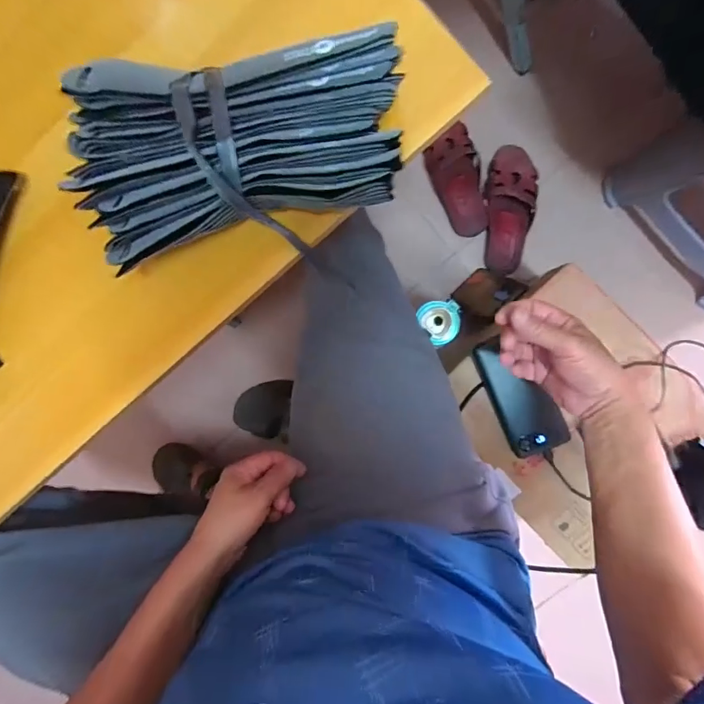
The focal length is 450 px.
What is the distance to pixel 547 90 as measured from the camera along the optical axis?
74.1 cm

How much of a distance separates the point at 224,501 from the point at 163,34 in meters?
0.405

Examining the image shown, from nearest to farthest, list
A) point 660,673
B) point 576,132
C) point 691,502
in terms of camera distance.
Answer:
point 660,673 → point 691,502 → point 576,132

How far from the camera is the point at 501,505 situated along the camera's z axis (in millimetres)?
483

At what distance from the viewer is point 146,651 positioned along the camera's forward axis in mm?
374

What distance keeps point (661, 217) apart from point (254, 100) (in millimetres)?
711

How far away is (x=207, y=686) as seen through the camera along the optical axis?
285 mm

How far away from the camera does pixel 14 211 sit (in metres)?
0.371

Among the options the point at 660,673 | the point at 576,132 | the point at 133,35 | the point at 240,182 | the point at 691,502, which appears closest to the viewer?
the point at 240,182

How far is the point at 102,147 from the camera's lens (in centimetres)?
29.0

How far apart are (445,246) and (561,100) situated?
297 millimetres

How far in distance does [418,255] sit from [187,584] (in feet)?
2.073

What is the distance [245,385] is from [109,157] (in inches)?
25.47

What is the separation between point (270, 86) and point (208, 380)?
67.7cm

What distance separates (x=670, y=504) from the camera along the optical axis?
359mm

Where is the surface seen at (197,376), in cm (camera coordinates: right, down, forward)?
(-29.1, 4.5, 86.0)

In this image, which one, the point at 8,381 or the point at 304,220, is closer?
the point at 304,220

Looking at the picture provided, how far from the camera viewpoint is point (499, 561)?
0.433 metres

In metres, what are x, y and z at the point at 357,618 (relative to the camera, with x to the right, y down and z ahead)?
(0.003, 0.170, 0.293)

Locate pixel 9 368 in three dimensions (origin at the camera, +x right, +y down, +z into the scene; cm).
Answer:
(-29.0, 1.4, 38.8)

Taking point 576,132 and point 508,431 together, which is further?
point 576,132

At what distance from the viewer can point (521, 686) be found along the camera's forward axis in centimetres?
22.7

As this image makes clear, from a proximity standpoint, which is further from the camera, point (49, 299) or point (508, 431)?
point (508, 431)
